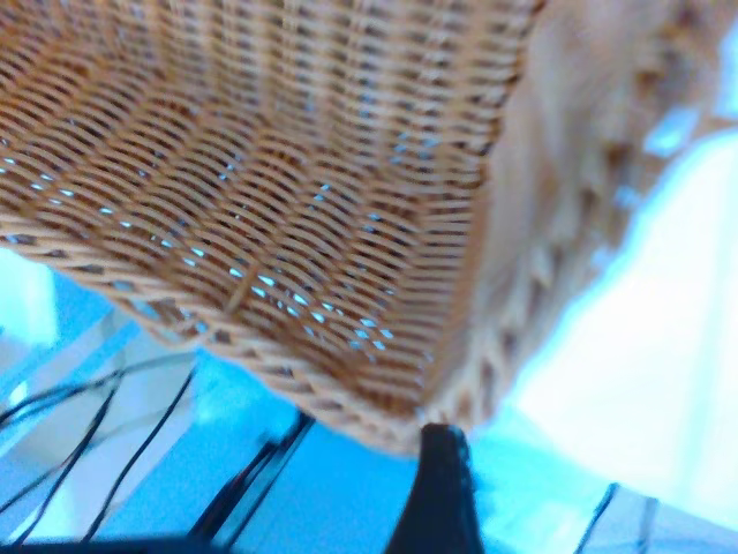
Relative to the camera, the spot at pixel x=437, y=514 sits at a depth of 0.10 m.
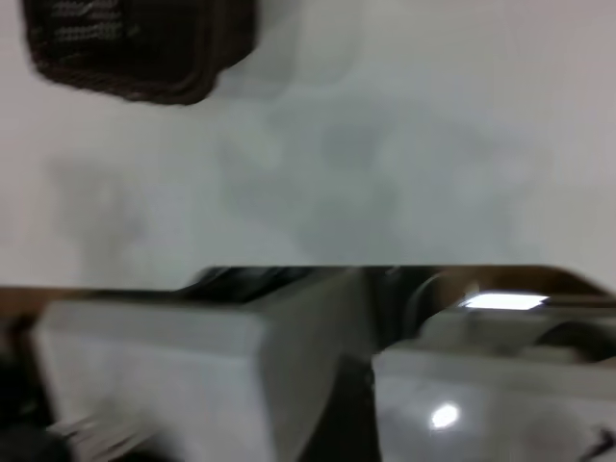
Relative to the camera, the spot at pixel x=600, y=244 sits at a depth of 0.35 m.
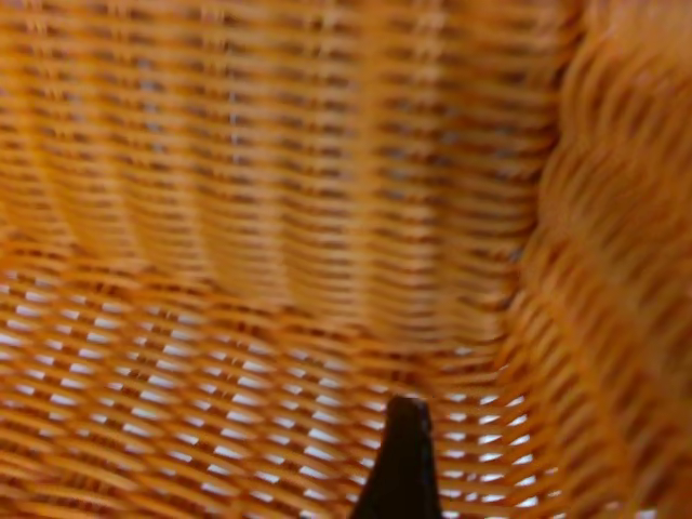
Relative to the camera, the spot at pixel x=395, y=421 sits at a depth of 0.11 m.
